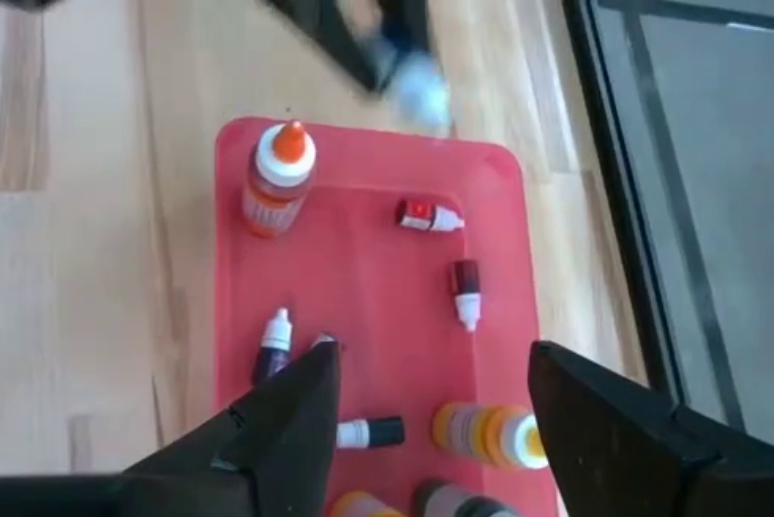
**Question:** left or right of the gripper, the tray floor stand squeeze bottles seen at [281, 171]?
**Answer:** left

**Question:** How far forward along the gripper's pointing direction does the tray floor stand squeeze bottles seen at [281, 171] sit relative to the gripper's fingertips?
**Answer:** 153 millimetres

